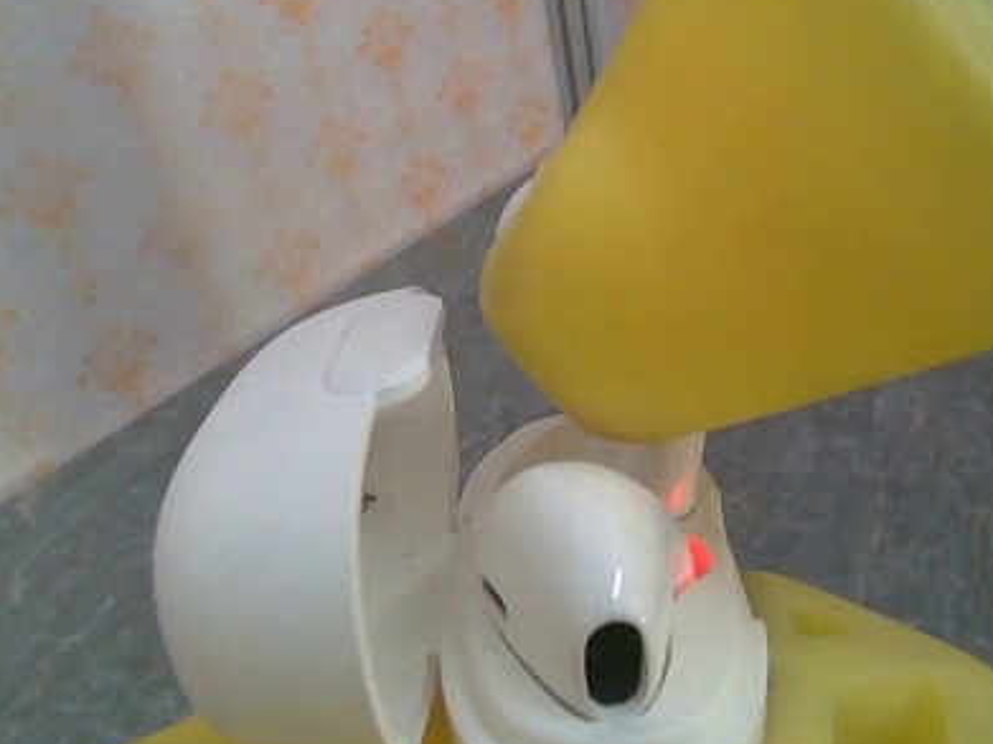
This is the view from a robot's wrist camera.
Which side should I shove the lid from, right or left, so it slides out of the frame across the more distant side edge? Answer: left
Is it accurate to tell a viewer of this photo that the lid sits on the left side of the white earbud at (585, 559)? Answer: yes
